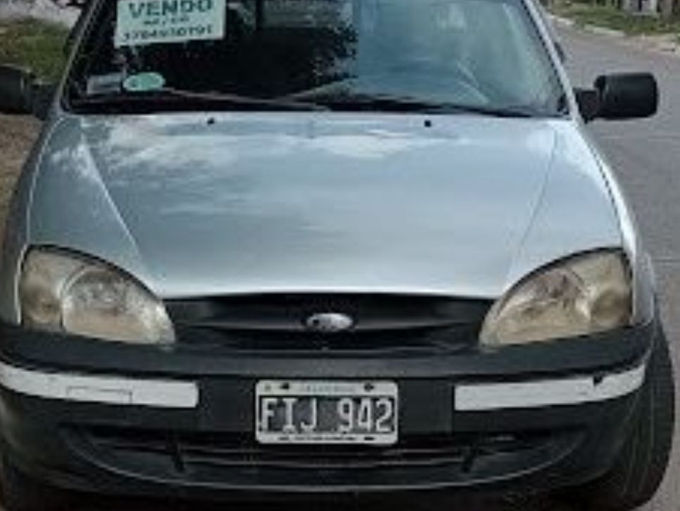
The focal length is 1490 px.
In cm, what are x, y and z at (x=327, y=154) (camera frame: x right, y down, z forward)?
(-4, -29, 420)

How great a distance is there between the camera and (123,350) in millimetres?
3674

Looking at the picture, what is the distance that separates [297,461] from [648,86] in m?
2.33

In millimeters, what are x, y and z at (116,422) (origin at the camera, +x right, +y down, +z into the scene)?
(-555, 414, 3699)

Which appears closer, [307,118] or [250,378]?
[250,378]

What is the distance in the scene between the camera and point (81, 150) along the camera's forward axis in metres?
4.29

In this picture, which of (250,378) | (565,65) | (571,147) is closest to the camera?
(250,378)

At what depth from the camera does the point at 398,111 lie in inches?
183

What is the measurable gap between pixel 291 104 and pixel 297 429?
134cm

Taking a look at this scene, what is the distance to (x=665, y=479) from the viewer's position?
15.6 feet

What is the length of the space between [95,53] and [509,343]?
1994 mm

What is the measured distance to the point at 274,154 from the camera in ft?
13.7

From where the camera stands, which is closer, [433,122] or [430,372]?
[430,372]

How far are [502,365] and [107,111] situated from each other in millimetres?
1658

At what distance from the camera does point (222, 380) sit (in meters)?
3.62

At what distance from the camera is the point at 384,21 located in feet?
16.7

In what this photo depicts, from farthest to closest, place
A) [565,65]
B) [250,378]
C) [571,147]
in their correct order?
1. [565,65]
2. [571,147]
3. [250,378]

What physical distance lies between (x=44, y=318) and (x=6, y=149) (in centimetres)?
647

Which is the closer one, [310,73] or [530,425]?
[530,425]

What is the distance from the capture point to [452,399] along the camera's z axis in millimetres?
3660

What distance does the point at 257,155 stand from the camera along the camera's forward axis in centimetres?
418

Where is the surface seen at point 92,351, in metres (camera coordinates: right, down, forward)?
(-0.61, 0.24, 3.69)

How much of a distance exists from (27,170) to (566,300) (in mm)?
1610
